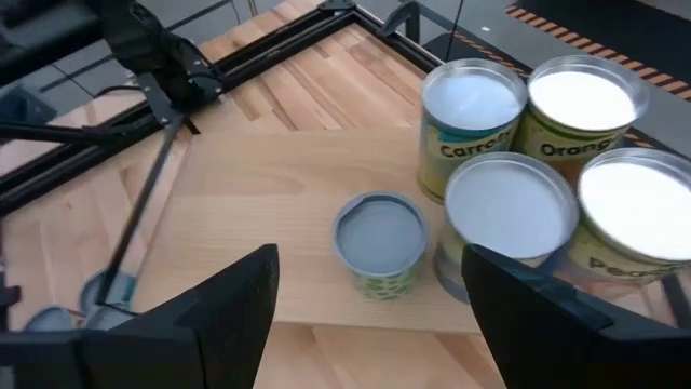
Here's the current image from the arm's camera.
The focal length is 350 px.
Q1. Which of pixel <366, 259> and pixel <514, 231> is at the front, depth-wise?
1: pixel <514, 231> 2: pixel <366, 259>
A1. 1

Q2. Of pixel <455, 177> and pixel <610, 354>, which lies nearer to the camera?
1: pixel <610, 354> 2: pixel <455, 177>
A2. 1

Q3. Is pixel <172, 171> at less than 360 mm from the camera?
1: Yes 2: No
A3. 2

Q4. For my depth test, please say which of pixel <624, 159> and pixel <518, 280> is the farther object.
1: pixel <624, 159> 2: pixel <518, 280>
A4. 1

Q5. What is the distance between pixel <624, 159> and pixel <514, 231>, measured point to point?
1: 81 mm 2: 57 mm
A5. 1

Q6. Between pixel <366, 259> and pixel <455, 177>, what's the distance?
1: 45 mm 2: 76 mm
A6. 2

